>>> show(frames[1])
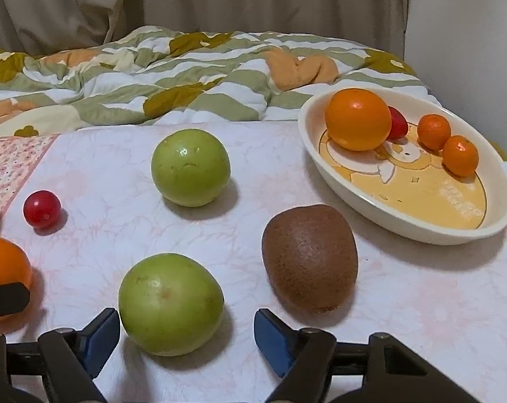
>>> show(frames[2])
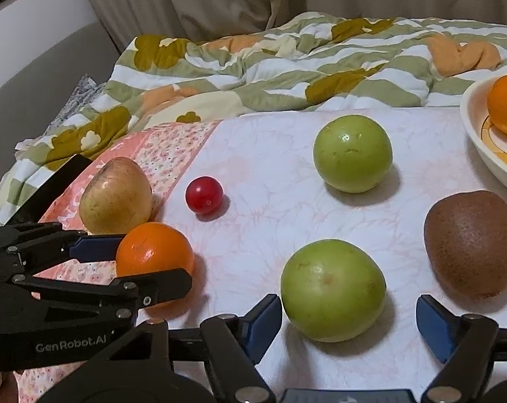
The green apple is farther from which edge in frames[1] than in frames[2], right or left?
right
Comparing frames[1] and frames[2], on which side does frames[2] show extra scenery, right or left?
left
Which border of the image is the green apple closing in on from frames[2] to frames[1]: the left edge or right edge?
left edge
